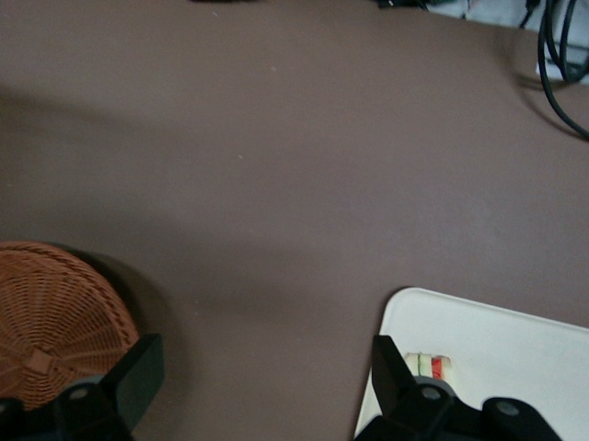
1. How much lateral travel brings the tool tip in line with the sandwich seen at (431, 364)? Tell me briefly.
Roughly 16.5 centimeters to the right.
2. The tray seen at (515, 335) left of the gripper?
no
3. Camera view: the basket seen at (51, 312) left or right of the gripper? Tell me briefly.
Left!
